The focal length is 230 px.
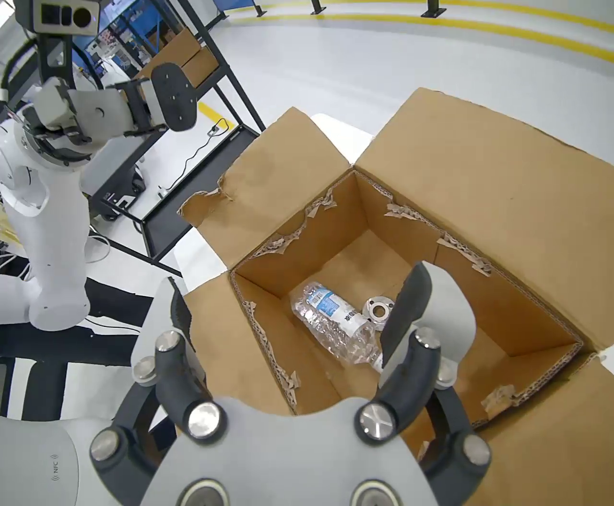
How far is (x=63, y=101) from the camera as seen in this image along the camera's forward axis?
0.558ft

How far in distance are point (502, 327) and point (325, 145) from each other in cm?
32.1

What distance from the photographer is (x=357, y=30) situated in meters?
2.015

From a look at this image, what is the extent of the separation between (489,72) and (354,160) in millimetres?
1458

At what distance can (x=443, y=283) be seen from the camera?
8.5cm

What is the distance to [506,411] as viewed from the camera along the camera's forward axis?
176 mm

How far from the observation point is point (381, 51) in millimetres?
1748

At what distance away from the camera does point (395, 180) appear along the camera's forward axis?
0.278 meters

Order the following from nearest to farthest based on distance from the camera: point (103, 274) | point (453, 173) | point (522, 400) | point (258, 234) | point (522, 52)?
point (522, 400) → point (453, 173) → point (258, 234) → point (522, 52) → point (103, 274)

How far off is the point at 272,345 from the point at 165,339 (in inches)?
8.37

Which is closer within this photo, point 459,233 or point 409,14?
point 459,233

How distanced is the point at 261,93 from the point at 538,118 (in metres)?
2.079

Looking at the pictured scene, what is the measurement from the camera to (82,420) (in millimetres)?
377

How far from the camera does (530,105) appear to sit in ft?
3.524

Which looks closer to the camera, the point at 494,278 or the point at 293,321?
the point at 494,278

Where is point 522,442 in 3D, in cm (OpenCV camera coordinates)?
(14.6, 12.6, 14.0)

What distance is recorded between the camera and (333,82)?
1812 millimetres

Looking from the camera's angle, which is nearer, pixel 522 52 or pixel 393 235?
pixel 393 235

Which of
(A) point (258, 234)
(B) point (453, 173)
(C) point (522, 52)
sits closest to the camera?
(B) point (453, 173)

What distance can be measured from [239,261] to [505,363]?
0.369 meters

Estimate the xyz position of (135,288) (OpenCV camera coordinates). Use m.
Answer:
(-1.105, 0.249, 1.549)

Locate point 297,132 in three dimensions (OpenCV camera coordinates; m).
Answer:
(-0.007, -0.180, 0.355)

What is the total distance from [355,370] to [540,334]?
0.761ft
